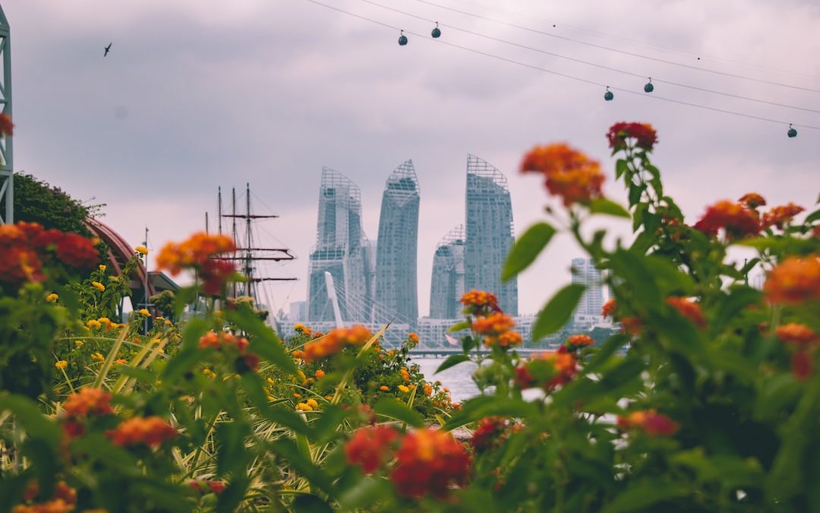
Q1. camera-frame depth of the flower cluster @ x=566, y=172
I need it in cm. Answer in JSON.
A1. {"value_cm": 49.0}

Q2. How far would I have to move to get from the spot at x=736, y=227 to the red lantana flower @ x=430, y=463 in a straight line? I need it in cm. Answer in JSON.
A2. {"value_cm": 20.6}

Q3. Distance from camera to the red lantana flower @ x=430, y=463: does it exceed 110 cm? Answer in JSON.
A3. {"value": false}

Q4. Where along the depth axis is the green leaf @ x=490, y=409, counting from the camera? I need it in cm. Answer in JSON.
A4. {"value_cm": 49.7}

